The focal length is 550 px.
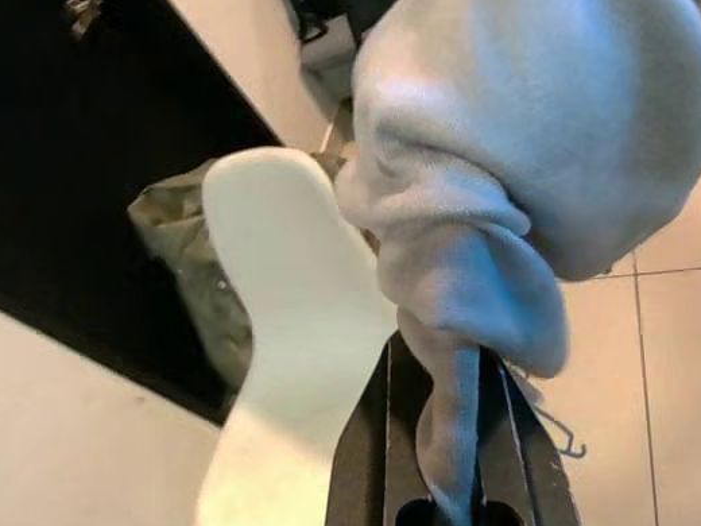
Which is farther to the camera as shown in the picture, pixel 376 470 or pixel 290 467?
pixel 290 467

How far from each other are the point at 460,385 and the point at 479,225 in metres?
0.022

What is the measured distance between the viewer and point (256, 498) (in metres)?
0.835

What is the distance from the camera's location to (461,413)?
71 millimetres

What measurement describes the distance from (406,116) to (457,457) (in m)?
0.046

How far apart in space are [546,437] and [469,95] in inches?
1.98

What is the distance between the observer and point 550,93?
0.077 meters

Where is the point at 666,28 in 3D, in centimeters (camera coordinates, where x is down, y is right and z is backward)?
(-3.2, 4.3, -7.1)

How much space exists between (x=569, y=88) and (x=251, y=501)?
0.871 m

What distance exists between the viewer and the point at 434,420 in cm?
7.2

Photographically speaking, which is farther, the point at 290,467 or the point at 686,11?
the point at 290,467

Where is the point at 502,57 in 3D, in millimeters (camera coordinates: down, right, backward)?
(-29, 22, -77)

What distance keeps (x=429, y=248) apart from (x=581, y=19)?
0.038 m

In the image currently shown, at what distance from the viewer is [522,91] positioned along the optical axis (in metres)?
0.077

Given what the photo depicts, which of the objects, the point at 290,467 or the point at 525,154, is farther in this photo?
the point at 290,467

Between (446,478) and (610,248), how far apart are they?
50 mm

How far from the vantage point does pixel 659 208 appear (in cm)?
9.1

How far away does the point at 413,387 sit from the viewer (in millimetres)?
79

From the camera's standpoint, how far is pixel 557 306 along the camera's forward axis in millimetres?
85

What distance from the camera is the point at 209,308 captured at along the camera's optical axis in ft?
3.905

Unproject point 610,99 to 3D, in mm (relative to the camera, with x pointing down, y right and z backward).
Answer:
(-24, 38, -78)
